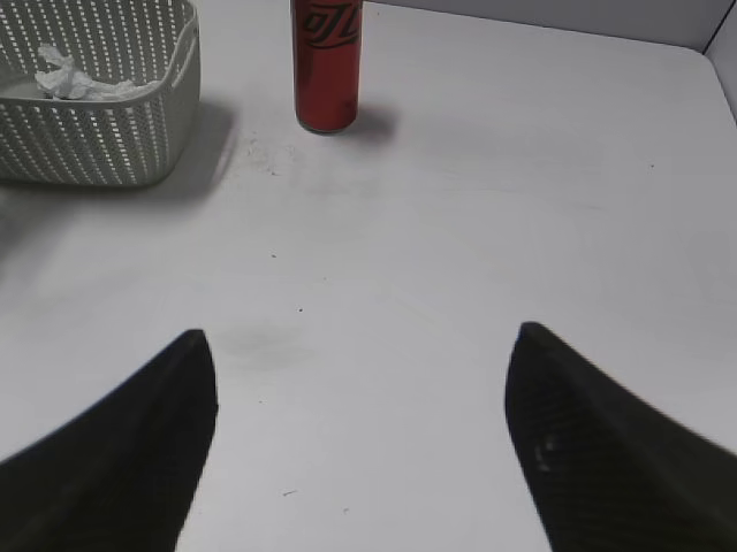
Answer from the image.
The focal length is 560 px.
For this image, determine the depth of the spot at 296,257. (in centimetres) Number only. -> 39.9
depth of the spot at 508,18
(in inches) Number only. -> 24.6
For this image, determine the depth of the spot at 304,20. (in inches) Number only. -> 16.3
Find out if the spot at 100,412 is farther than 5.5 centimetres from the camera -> yes
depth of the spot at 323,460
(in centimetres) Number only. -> 31.1
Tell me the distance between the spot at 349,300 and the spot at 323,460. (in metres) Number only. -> 0.107
